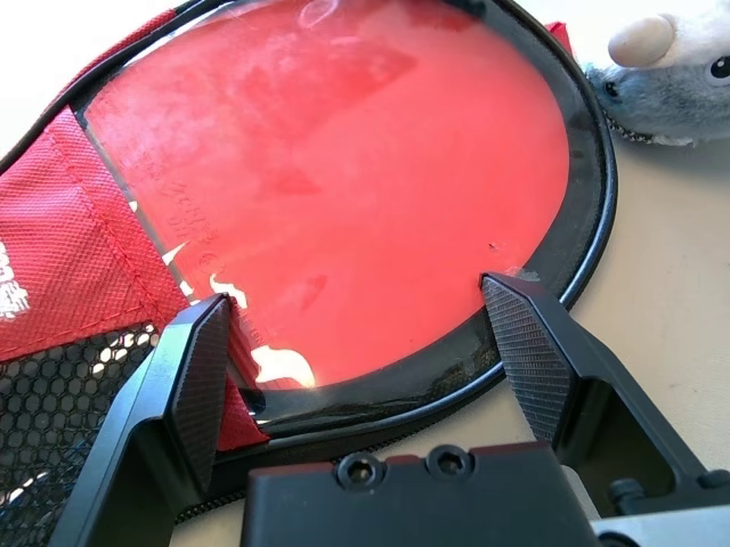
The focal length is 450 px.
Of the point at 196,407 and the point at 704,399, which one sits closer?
the point at 196,407

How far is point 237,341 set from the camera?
0.126 m

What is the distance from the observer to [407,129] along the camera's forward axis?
0.149m

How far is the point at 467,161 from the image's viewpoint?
0.144 meters

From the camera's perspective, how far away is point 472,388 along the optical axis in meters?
0.121

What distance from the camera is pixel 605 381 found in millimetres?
76

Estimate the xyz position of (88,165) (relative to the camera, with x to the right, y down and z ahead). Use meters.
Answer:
(-0.088, -0.035, 0.146)

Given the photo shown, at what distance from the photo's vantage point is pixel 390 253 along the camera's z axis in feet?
0.444

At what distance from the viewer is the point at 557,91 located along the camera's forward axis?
0.512 ft

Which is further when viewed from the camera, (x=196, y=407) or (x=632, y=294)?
(x=632, y=294)

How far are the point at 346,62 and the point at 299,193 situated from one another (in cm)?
5.4

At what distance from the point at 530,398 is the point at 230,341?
0.261 ft

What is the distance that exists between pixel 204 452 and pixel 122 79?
137mm

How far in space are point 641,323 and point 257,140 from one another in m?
0.137

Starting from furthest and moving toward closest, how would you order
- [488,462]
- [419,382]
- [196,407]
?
[419,382] > [196,407] > [488,462]

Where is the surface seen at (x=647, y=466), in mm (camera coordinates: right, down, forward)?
(44, 30, 68)

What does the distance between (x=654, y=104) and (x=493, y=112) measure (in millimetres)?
57

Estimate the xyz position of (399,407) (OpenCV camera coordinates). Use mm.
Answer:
(11, 36, 120)

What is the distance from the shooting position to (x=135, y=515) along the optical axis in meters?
0.069

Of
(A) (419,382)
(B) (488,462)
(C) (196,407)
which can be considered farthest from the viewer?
(A) (419,382)

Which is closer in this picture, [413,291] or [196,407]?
[196,407]

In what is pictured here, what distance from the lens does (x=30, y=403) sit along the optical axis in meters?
0.132

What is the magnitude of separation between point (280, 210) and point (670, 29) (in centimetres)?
13.5
